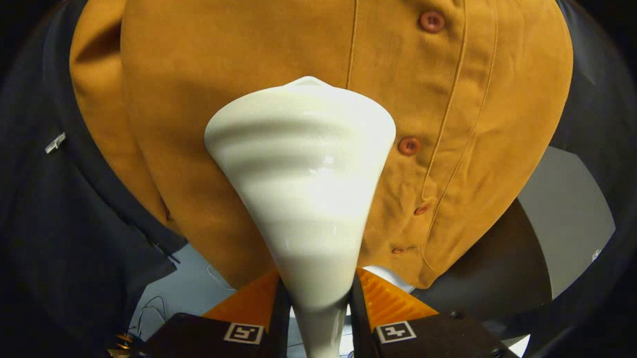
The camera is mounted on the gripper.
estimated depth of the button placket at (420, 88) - 111 mm.
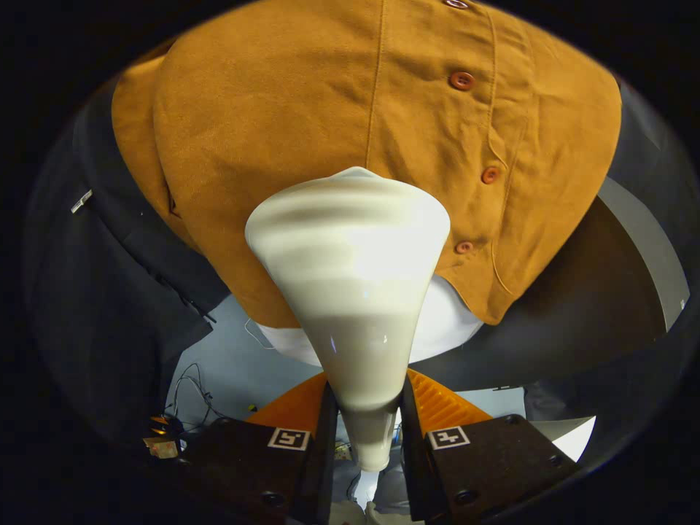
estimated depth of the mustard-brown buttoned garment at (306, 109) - 102 mm.
